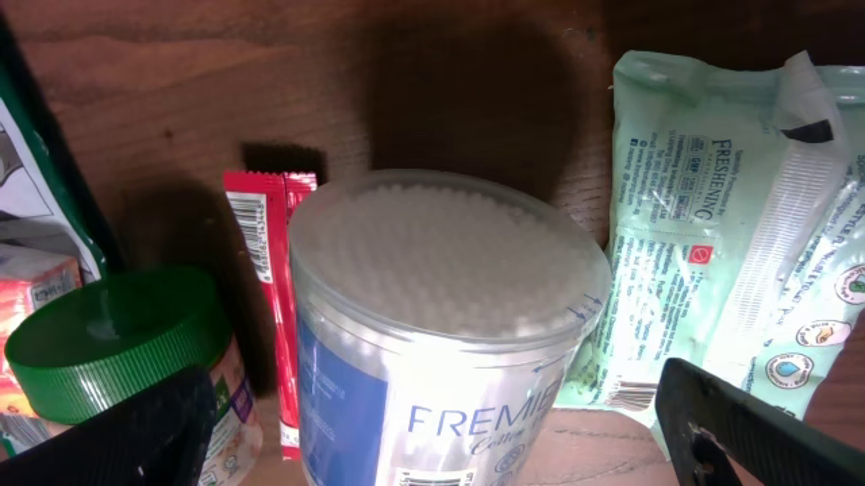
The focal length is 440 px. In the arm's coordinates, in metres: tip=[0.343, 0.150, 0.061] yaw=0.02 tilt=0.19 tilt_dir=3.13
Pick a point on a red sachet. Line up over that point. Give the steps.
Red sachet: at (275, 263)
Going straight down, the gripper lands at: (427, 401)
Error right in the picture ≈ -0.066 m
Error up in the picture ≈ -0.001 m
Picture right, in the arm's axes = (cos(yaw), sin(yaw)) = (cos(0.02), sin(0.02)) = (1.000, 0.020)
Picture up, in the arm's axes = (-sin(yaw), cos(yaw)) = (-0.020, 1.000)
Move = error right × picture right + error up × picture up = -0.066 × (1.000, 0.020) + (-0.001) × (-0.020, 1.000) = (-0.066, -0.002) m
Goal = tip + move = (0.343, 0.150) + (-0.066, -0.002) = (0.277, 0.148) m
Distance to move = √((-0.066)² + (-0.002)²) = 0.066 m
Already lined up (within 0.02 m)? 0.066 ≥ 0.02, so no
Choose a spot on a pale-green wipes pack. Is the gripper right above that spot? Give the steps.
Pale-green wipes pack: at (703, 230)
Going straight down, the gripper lands at: (427, 401)
Error right in the picture ≈ 0.063 m
Error up in the picture ≈ 0.029 m
Picture right, in the arm's axes = (cos(yaw), sin(yaw)) = (cos(0.02), sin(0.02)) = (1.000, 0.020)
Picture up, in the arm's axes = (-sin(yaw), cos(yaw)) = (-0.020, 1.000)
Move = error right × picture right + error up × picture up = 0.063 × (1.000, 0.020) + 0.029 × (-0.020, 1.000) = (0.062, 0.030) m
Goal = tip + move = (0.343, 0.150) + (0.062, 0.030) = (0.405, 0.180) m
Distance to move = √(0.062² + 0.030²) = 0.069 m
Lined up (within 0.02 m)? 0.069 ≥ 0.02, so no
